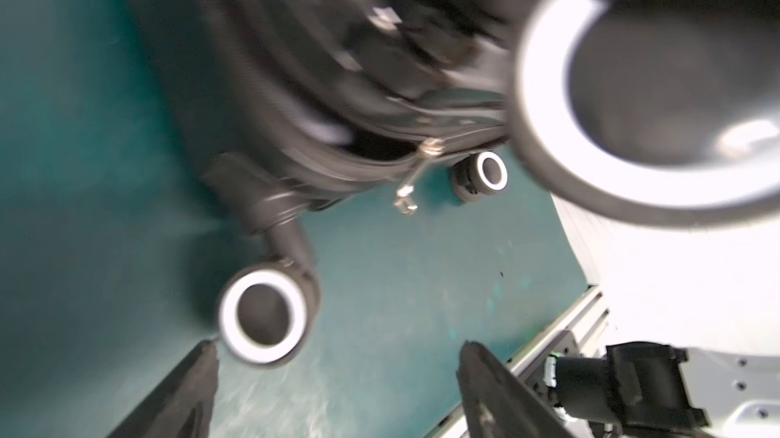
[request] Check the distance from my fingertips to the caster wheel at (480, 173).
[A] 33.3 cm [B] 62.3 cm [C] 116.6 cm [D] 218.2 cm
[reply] [A] 33.3 cm
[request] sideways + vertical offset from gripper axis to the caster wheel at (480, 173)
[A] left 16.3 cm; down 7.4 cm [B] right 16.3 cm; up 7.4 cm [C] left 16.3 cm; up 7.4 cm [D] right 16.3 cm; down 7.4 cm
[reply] [D] right 16.3 cm; down 7.4 cm
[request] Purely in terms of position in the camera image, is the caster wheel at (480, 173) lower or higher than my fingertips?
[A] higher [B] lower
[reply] [A] higher
